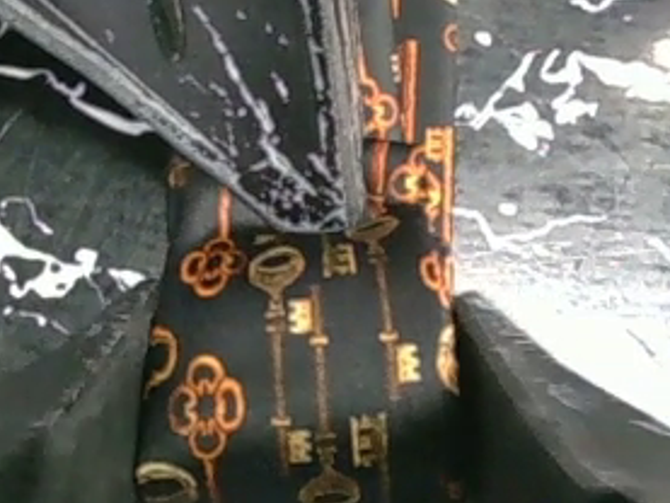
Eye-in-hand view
The camera is separated from the small roll at [296, 383] by 0.123 metres.
The scene depth at point [252, 441] is 0.119 metres.
Judging by eye, point [291, 293] is 0.133 metres from the camera.
Between point [347, 436] and point [42, 177], the nearer to the camera turns out to be point [347, 436].
From where the picture was taken, point [484, 361] is about 0.120 metres away.
From the viewpoint of this photo, point [301, 351] is 0.126 metres away.
Measured in 3D, the distance from point [347, 436] to point [211, 305] is 0.027 metres.
